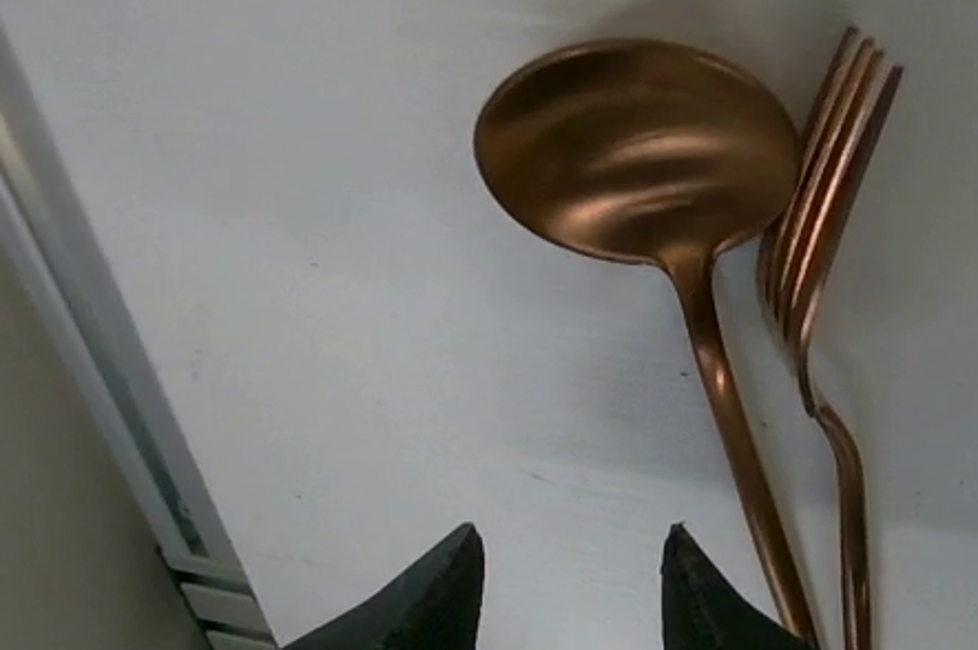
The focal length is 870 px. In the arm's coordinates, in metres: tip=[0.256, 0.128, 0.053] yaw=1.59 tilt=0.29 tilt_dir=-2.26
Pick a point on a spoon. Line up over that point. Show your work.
Spoon: pixel (633, 151)
Spot straight below the gripper: (621, 393)
Error right in the image: about 0.006 m
Error up in the image: about 0.062 m
Image right, in the arm's axes = (cos(yaw), sin(yaw)) = (cos(1.59), sin(1.59)) = (-0.019, 1.000)
Image up, in the arm's axes = (-sin(yaw), cos(yaw)) = (-1.000, -0.019)
Move = error right * image right + error up * image up = 0.006 * (-0.019, 1.000) + 0.062 * (-1.000, -0.019) = (-0.062, 0.005) m
Target = tip + move = (0.256, 0.128) + (-0.062, 0.005) = (0.194, 0.133) m
Length of the move = sqrt((-0.062)^2 + 0.005^2) = 0.062 m
Lined up before the move (within 0.02 m)? 0.062 >= 0.02, so no
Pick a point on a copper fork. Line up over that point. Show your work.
Copper fork: pixel (846, 122)
Spot straight below the gripper: (621, 393)
Error right in the image: about 0.035 m
Error up in the image: about 0.062 m
Image right, in the arm's axes = (cos(yaw), sin(yaw)) = (cos(1.59), sin(1.59)) = (-0.019, 1.000)
Image up, in the arm's axes = (-sin(yaw), cos(yaw)) = (-1.000, -0.019)
Move = error right * image right + error up * image up = 0.035 * (-0.019, 1.000) + 0.062 * (-1.000, -0.019) = (-0.063, 0.034) m
Target = tip + move = (0.256, 0.128) + (-0.063, 0.034) = (0.193, 0.162) m
Length of the move = sqrt((-0.063)^2 + 0.034^2) = 0.072 m
Lined up before the move (within 0.02 m)? 0.072 >= 0.02, so no
